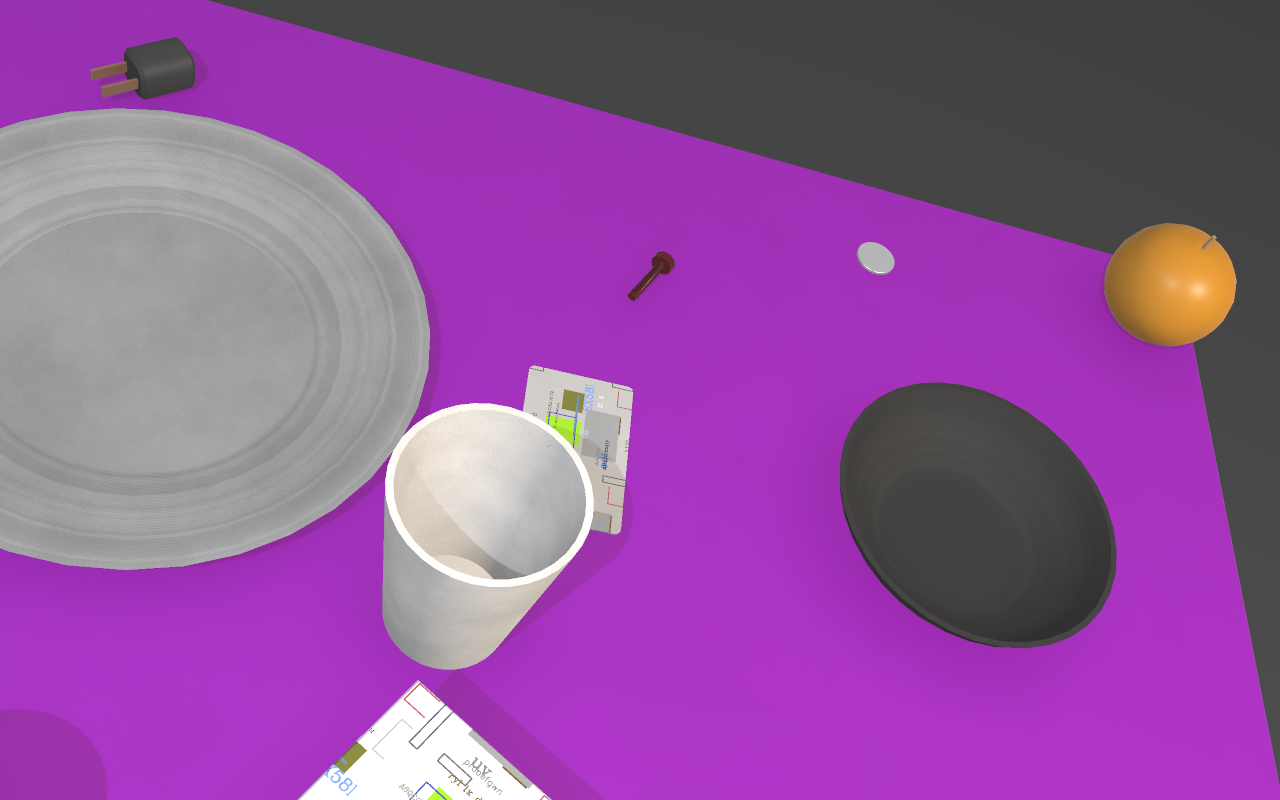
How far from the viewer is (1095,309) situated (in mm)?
816

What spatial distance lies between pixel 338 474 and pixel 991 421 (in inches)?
13.31

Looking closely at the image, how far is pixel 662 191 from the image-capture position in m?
0.77

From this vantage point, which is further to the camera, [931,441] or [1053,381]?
[1053,381]

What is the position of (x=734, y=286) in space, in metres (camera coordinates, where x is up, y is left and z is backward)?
(0.062, -0.052, -0.743)

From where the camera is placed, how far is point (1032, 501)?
70.2 centimetres

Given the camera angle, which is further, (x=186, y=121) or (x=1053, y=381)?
(x=1053, y=381)

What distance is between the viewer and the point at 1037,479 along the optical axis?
2.310 feet

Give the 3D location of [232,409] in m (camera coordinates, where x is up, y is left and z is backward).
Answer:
(-0.004, 0.184, -0.609)

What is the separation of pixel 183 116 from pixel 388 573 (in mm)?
287

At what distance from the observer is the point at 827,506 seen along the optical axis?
0.68 metres

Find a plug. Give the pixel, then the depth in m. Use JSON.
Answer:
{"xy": [151, 70], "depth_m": 0.685}

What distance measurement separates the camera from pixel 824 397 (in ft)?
2.35

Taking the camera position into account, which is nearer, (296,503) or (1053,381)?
(296,503)

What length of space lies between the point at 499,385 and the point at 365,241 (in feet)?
0.32

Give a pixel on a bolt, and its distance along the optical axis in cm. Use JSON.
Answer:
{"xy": [659, 266], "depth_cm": 72.5}

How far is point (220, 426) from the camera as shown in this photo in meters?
0.60

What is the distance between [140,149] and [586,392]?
24.9 centimetres

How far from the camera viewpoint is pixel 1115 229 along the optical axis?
1.99 meters
